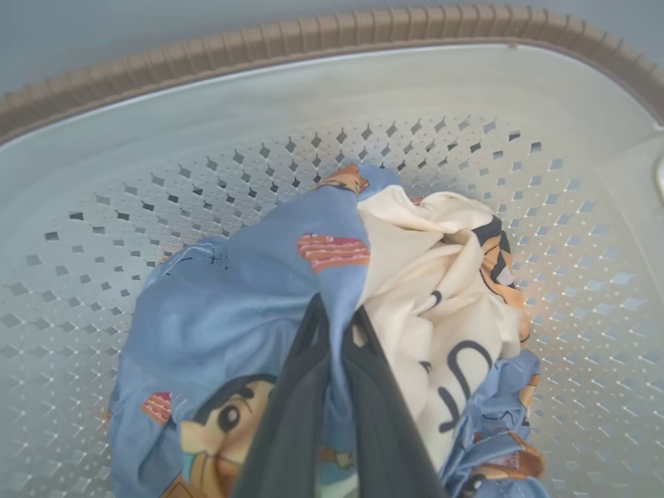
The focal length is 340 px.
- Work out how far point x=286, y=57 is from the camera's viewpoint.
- It's about 9.9 centimeters away.
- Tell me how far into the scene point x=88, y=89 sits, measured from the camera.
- 8.7 centimeters.
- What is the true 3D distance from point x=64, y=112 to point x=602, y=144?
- It comes to 18.0 centimeters.
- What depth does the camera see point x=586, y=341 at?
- Its depth is about 15.9 centimeters.
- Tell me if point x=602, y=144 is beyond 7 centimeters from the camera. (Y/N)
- Y
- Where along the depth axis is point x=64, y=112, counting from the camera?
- That's 8.6 centimeters.
